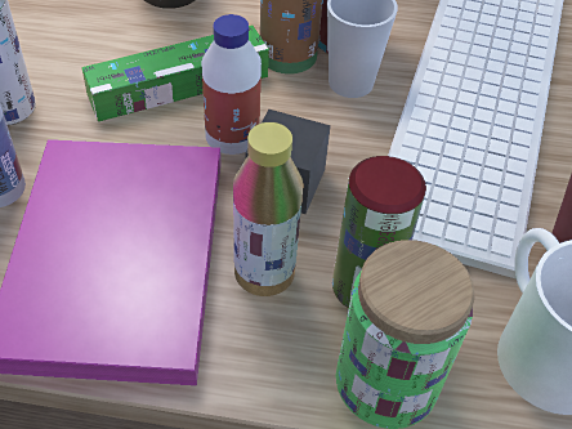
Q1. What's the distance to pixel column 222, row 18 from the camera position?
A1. 25.3 inches.

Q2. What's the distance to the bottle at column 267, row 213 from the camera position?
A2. 21.3 inches.

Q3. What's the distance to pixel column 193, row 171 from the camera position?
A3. 26.4 inches.

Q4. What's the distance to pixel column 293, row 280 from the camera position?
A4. 25.0 inches.

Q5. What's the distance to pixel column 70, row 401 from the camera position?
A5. 22.4 inches.

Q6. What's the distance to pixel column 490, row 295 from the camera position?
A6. 25.0 inches.

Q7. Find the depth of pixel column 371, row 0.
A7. 29.3 inches.

